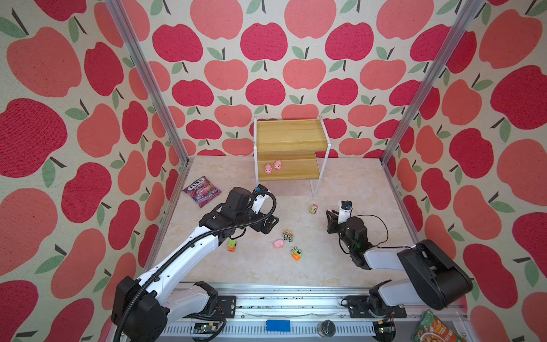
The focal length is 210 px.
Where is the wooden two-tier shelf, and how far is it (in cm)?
(285, 149), 80.7 cm
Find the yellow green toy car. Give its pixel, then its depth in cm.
(287, 235), 90.3 cm
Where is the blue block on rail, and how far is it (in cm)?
(271, 325), 70.3 cm
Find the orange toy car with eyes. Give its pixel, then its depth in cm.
(296, 253), 85.9 cm
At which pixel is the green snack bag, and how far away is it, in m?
(431, 328), 0.700 m
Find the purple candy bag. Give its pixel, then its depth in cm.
(203, 191), 104.7 cm
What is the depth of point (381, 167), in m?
1.210
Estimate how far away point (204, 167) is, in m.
1.203
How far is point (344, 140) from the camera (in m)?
1.179
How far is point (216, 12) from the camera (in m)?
0.751
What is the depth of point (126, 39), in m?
0.767
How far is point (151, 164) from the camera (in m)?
0.930
